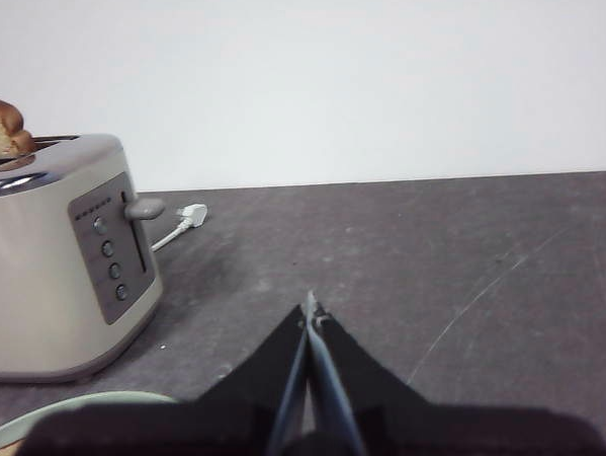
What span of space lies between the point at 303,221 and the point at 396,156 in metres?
0.220

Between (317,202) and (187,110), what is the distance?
0.292m

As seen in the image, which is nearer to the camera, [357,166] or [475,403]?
[475,403]

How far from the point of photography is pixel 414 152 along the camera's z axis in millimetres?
763

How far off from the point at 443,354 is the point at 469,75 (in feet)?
1.616

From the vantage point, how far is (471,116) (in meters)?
0.722

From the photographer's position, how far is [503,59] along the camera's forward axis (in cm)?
68.2

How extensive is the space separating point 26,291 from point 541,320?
0.414 meters

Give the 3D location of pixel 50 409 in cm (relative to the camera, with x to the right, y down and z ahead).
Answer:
(-17.9, 12.9, 32.8)

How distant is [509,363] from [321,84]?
0.539 metres

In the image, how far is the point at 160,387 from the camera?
1.226 feet

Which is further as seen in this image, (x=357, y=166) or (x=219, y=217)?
(x=357, y=166)

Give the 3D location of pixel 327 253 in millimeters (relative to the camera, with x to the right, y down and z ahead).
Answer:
(30, 32, 560)

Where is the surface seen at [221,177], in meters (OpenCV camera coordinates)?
(-0.153, -0.094, 0.853)

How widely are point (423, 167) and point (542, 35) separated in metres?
0.253

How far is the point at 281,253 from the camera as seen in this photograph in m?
0.575

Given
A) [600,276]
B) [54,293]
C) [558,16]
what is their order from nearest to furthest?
1. [54,293]
2. [600,276]
3. [558,16]

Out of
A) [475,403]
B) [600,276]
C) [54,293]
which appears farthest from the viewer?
[600,276]

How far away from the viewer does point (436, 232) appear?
0.577 m

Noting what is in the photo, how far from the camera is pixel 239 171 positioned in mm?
841

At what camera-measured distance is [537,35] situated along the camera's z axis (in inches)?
26.02

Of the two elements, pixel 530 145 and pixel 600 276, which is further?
pixel 530 145

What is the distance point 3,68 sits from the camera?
0.837 m
